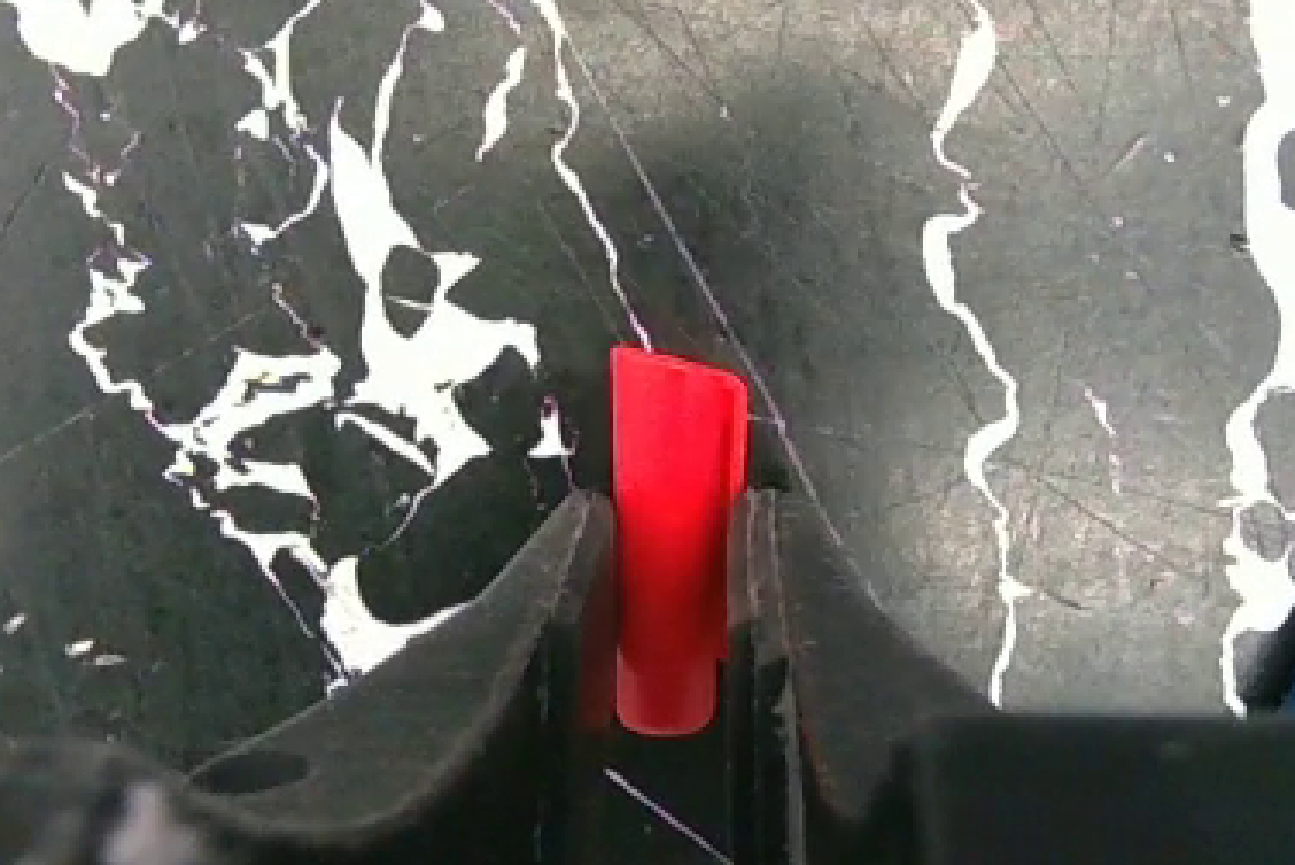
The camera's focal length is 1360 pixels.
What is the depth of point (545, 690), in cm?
8.9
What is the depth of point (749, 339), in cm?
14.9
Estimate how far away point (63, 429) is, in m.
0.151
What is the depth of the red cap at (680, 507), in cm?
14.6
